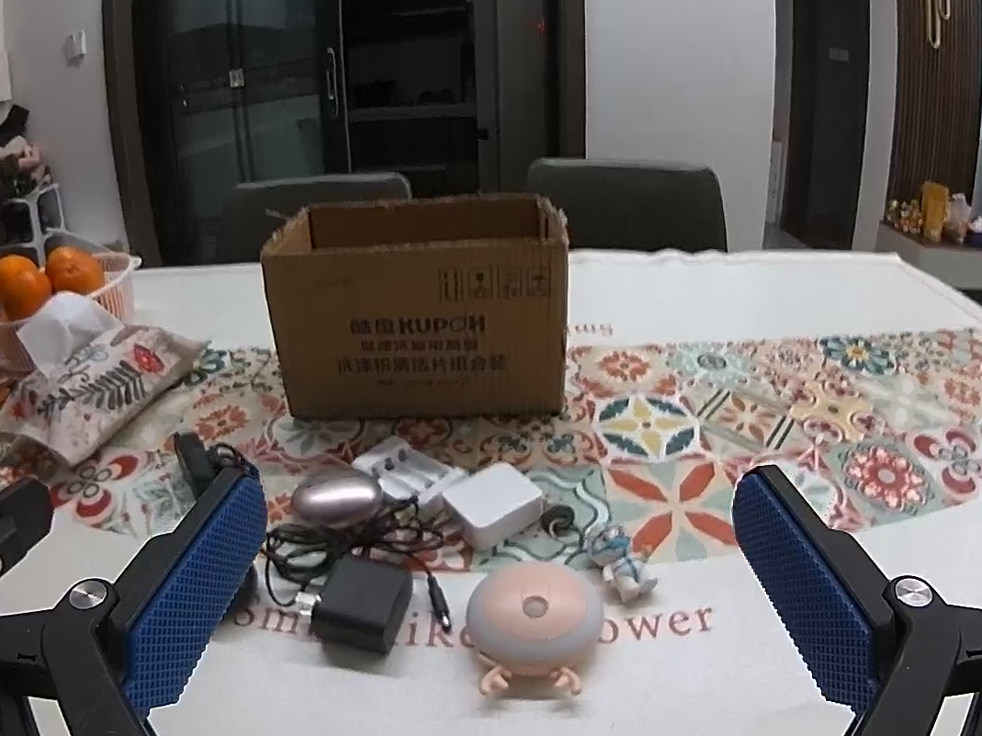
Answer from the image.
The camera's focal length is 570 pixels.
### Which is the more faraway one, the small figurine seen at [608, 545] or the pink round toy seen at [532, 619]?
Comparing the small figurine seen at [608, 545] with the pink round toy seen at [532, 619], the object at greater depth is the small figurine.

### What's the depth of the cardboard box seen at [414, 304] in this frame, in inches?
Looking through the camera, the cardboard box seen at [414, 304] is about 16.1 in away.

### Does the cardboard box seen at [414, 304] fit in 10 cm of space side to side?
nope

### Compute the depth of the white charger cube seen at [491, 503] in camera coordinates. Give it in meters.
The white charger cube seen at [491, 503] appears at a camera distance of 0.338 m.

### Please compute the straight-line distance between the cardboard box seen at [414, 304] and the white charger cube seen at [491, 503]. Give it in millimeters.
The estimated distance from the white charger cube seen at [491, 503] to the cardboard box seen at [414, 304] is 153 mm.

